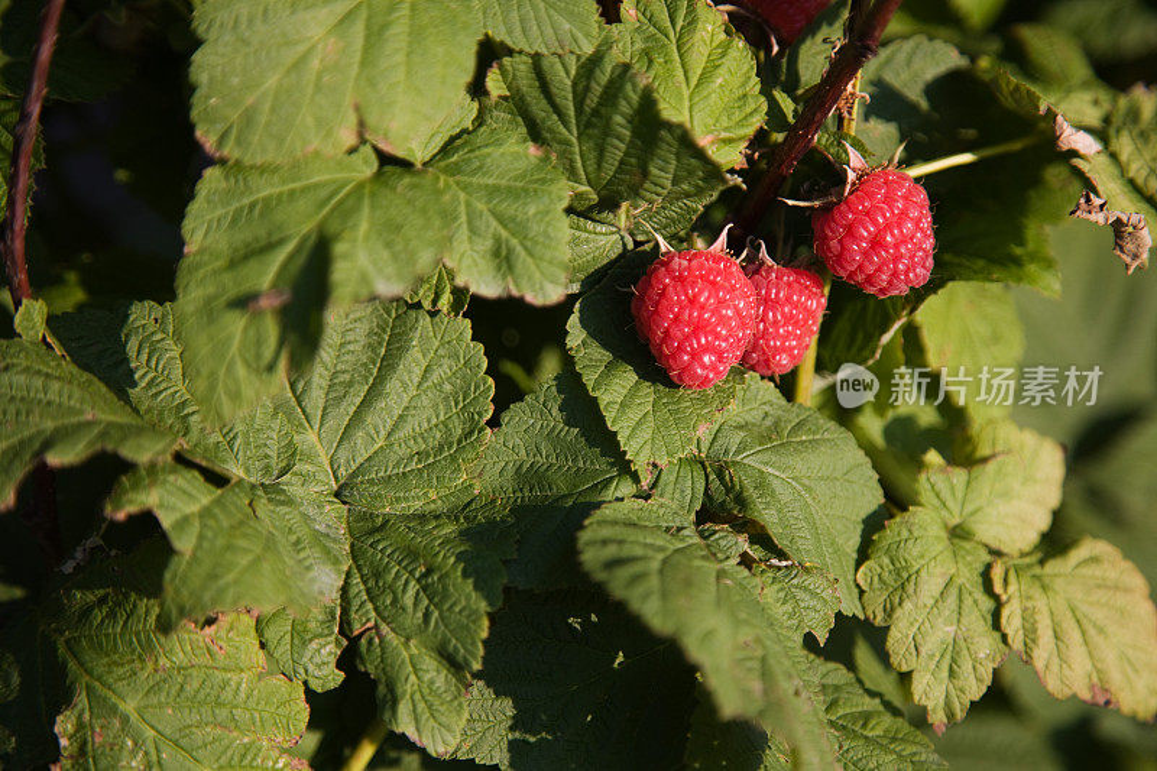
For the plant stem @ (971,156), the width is 0.002 m.
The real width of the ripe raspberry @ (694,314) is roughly 0.020 m.
